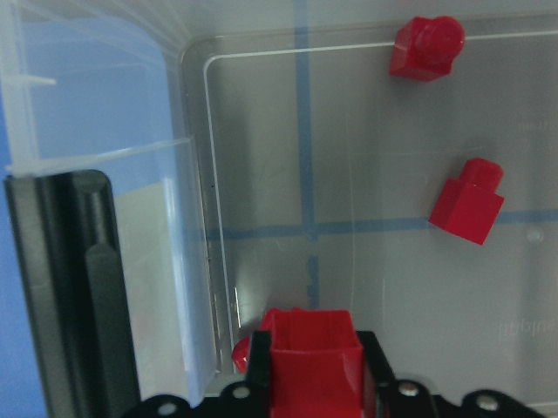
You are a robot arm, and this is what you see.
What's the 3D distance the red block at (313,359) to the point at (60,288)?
94 mm
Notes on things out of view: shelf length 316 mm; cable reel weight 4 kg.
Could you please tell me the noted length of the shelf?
316 mm
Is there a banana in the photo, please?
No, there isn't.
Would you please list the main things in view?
Red blocks, a clear plastic container, blue lines, a black gripper and a black object on the left are in view.
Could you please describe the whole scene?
The view looks down into a clear plastic container holding several small red blocks, with crossing blue lines visible through its base. A black gripper reaches in from the bottom edge, with a red block between its jaws. A black object and a blue surface can be seen on the left.
